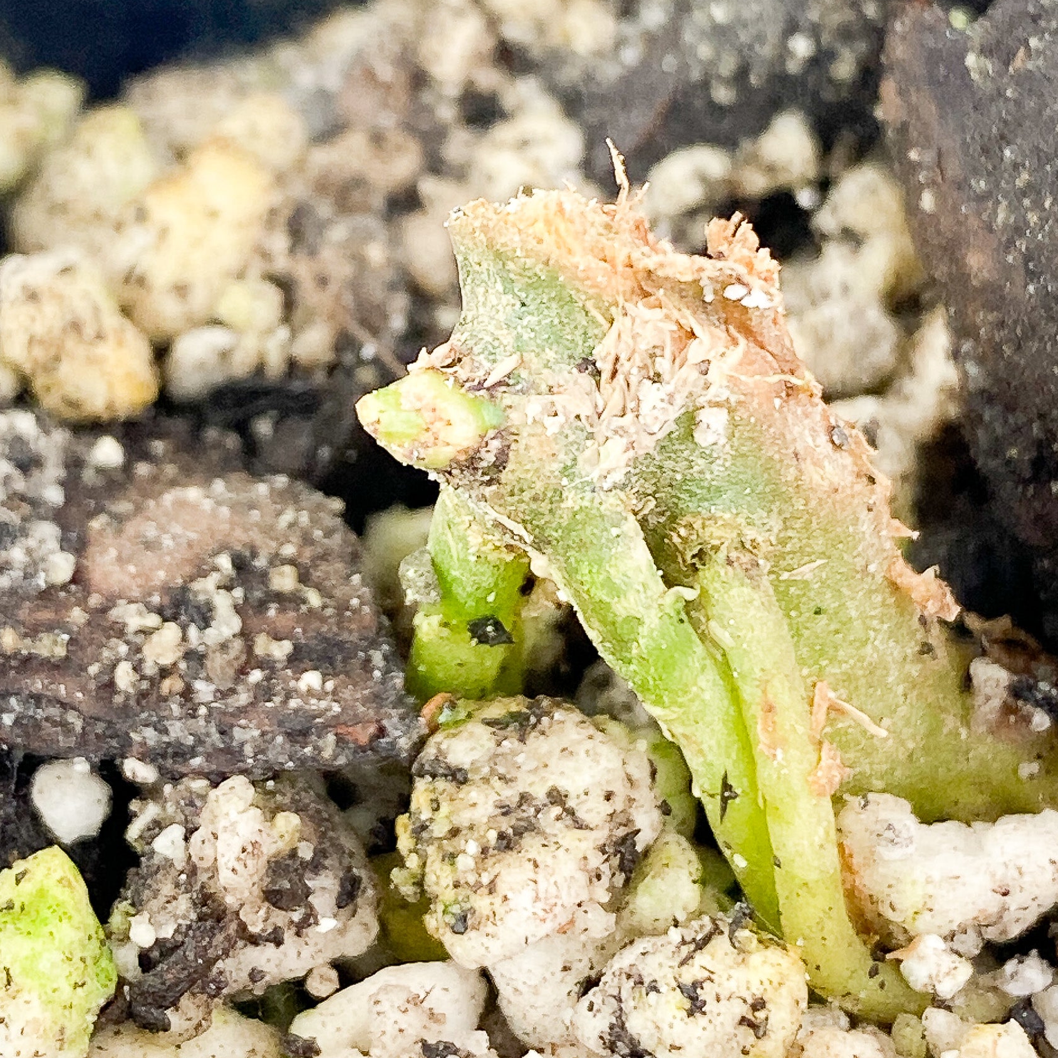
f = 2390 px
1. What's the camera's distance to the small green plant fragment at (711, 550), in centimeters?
Around 6.6cm
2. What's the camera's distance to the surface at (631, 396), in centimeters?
Around 6.1cm
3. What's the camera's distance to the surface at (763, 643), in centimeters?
Around 6.6cm
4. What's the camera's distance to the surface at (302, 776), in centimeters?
Around 7.3cm
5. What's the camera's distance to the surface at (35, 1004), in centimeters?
Around 6.7cm
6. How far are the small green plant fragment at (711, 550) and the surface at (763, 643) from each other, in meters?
Around 0.003m
